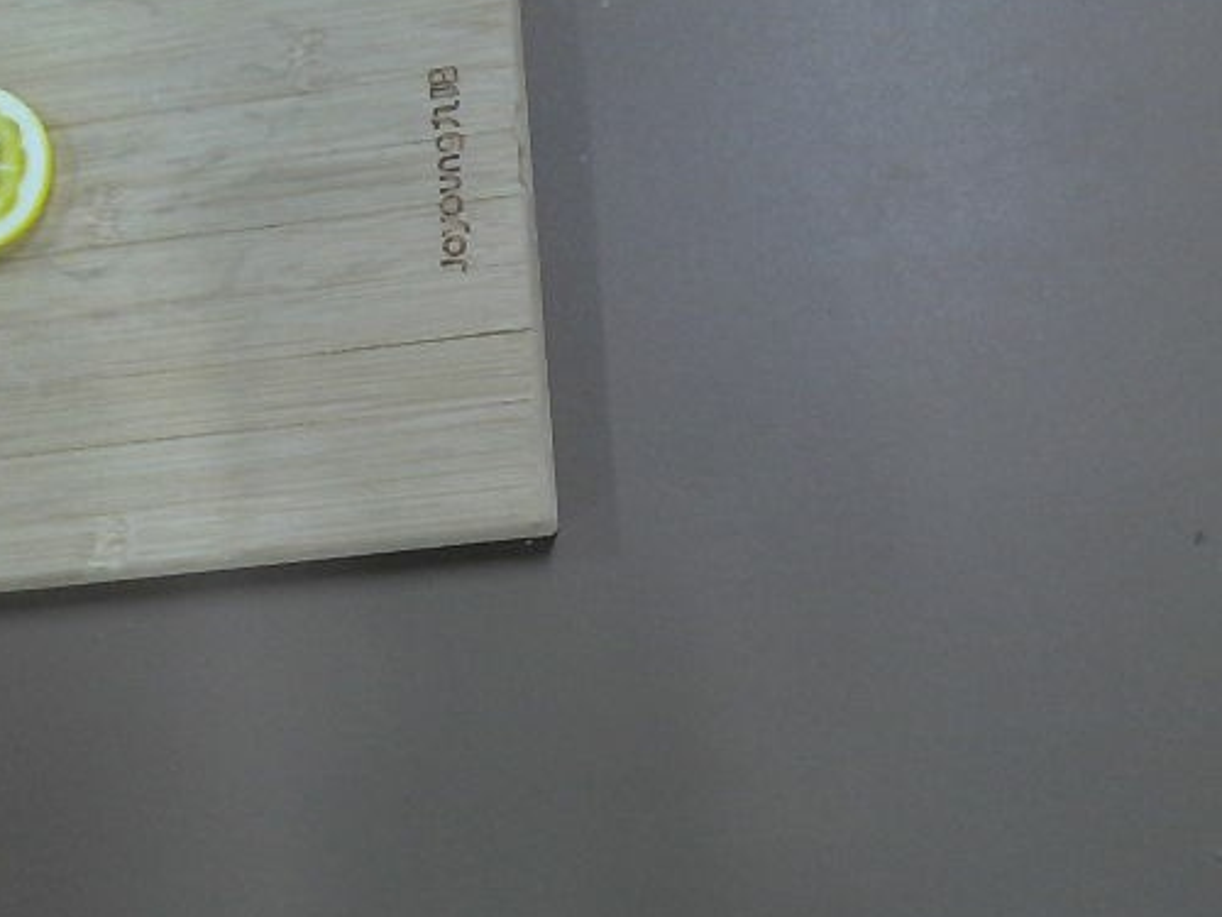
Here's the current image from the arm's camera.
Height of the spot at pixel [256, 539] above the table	16 millimetres.
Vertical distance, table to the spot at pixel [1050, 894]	0 millimetres.
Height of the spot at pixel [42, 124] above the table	17 millimetres.
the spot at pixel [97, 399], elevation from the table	17 millimetres.
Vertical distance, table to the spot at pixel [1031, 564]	0 millimetres.
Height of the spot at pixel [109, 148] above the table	17 millimetres.
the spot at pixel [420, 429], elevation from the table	16 millimetres.
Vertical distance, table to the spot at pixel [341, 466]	16 millimetres.
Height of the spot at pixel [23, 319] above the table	17 millimetres.
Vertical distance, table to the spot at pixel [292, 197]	16 millimetres.
